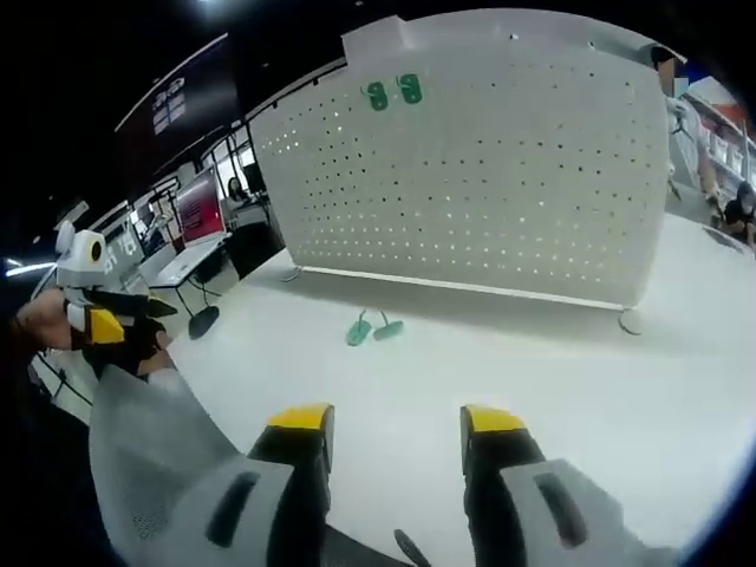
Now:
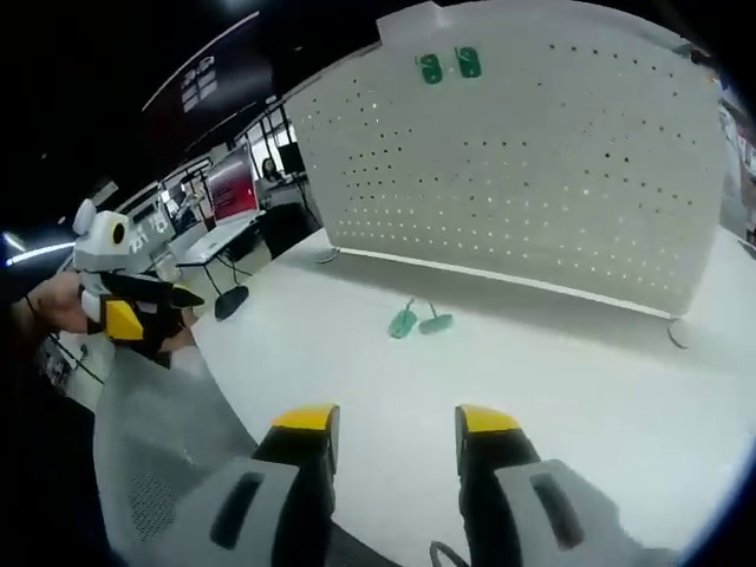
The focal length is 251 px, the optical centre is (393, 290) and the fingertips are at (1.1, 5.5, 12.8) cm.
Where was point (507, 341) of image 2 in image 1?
[454, 342]
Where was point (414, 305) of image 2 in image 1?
[367, 314]
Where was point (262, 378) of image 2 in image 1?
[238, 390]
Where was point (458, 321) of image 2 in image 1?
[408, 327]
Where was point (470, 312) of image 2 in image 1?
[420, 318]
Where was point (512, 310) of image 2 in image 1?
[460, 314]
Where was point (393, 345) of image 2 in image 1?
[351, 352]
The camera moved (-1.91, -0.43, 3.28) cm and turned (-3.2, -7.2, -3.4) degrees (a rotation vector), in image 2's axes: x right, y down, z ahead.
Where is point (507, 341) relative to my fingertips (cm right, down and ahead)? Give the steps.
Match in image 1: (454, 342)
Lens distortion: too large to triangulate
Depth by eye ≈ 27.1 cm
Right of the camera ≈ 13.5 cm
Down from the camera ≈ 6.1 cm
From the fingertips = (right, down, depth) - fingertips = (13.5, 6.1, 27.1) - (1.1, 5.5, 12.8) = (12.4, 0.6, 14.3) cm
Between the fingers? no
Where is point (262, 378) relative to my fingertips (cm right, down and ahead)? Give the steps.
Match in image 1: (238, 390)
Lens distortion: too large to triangulate
Depth by eye ≈ 30.1 cm
Right of the camera ≈ -18.3 cm
Down from the camera ≈ 12.4 cm
From the fingertips = (right, down, depth) - fingertips = (-18.3, 12.4, 30.1) - (1.1, 5.5, 12.8) = (-19.4, 6.9, 17.3) cm
Between the fingers? no
